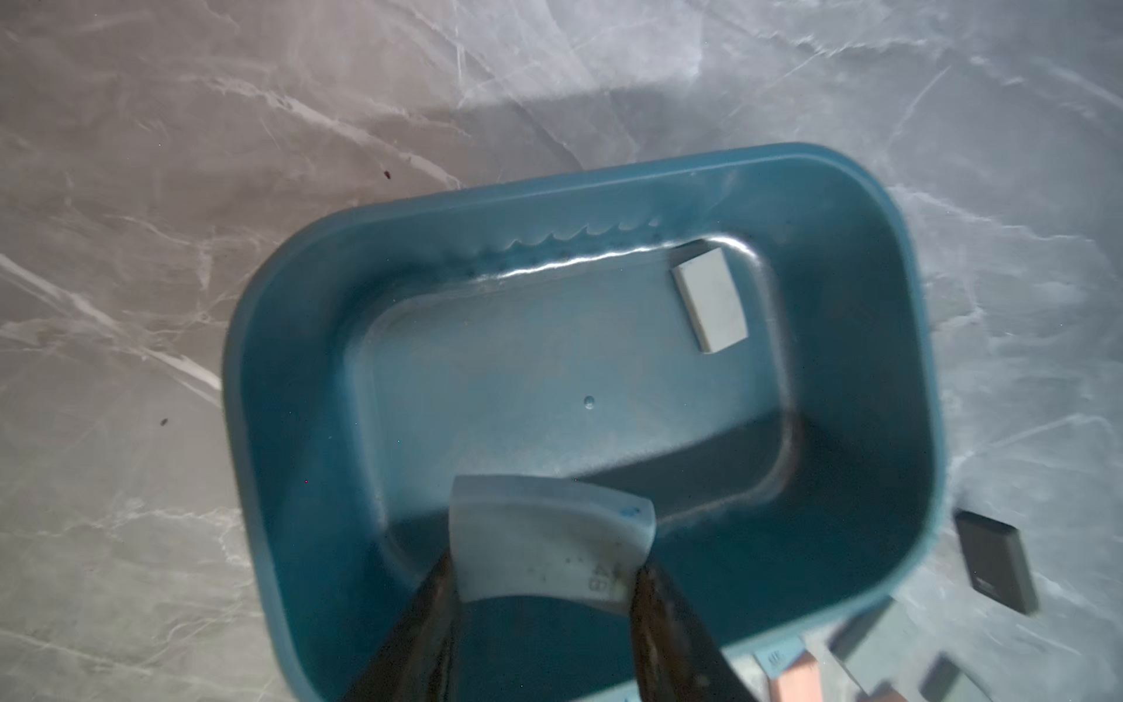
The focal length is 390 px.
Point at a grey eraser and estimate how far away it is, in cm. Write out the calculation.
Pixel: (711, 301)
Opposite edges: (695, 257), (729, 345)
Apparent size = sqrt((729 - 695)^2 + (345 - 257)^2) = 94 px
Actual size: about 4.5 cm
Distance from the camera = focal length * actual size / apparent size = 390 * 4.5 / 94 = 18.7 cm
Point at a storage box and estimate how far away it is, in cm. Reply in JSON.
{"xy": [850, 316], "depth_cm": 17.5}
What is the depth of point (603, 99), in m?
0.20
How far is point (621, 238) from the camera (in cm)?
18.8
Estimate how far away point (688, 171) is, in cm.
13.7
